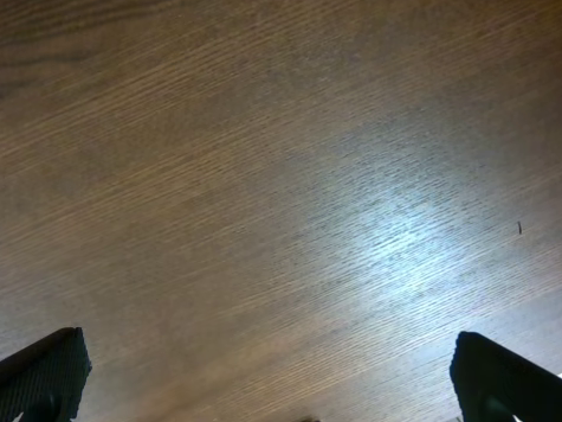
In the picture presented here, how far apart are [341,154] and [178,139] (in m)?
0.103

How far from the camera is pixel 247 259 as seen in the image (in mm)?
263

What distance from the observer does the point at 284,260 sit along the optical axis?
10.51 inches

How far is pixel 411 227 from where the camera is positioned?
10.70 inches

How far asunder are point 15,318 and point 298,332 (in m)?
0.198

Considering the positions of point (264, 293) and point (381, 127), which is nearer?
point (381, 127)

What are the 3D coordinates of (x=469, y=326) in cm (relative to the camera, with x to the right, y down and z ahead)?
(14.9, 9.2, 30.9)

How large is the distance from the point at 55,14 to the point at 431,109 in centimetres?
22.5

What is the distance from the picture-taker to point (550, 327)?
0.322 metres

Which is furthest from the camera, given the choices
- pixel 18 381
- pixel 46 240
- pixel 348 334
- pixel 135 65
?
pixel 348 334

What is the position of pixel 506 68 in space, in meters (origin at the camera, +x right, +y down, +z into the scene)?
(0.142, -0.089, 0.244)

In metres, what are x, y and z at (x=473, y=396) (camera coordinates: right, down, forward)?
(0.043, 0.041, 0.087)

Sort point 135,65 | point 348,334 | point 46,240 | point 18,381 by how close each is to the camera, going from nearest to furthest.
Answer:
point 18,381, point 135,65, point 46,240, point 348,334

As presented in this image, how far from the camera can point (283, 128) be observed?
23.7 centimetres

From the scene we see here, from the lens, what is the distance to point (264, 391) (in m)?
0.303

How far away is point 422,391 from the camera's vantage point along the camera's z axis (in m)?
0.326

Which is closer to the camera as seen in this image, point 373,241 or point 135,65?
point 135,65

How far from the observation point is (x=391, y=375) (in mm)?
315

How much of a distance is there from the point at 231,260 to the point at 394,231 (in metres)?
0.115

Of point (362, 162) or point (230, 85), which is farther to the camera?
point (362, 162)

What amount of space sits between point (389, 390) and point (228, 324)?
0.150 meters

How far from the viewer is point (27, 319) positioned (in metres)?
0.255

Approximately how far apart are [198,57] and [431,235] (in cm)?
19.5
